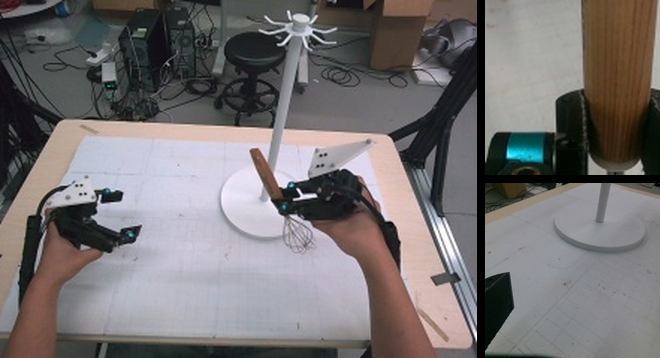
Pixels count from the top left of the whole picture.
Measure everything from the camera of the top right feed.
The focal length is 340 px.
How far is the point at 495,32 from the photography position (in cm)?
39.5

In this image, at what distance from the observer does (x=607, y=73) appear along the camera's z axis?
3.08 inches

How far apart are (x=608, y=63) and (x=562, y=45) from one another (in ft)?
1.014

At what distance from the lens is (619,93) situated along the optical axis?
0.078 m

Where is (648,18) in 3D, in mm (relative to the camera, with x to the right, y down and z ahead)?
(17, -15, 76)

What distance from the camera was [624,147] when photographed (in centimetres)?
8.3

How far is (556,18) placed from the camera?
41.0cm

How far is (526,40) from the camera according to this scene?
38.8cm

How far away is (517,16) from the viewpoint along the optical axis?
1.348ft

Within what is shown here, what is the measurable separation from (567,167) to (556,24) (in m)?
0.346

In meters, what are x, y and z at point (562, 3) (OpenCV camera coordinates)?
(-0.011, -0.102, 0.426)

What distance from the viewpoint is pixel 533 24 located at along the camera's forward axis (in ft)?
1.324

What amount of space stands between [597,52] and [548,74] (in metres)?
0.279

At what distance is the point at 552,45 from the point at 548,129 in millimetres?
110

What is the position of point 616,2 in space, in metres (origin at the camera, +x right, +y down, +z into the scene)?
(0.010, -0.018, 0.075)

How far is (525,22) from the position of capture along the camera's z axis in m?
0.405
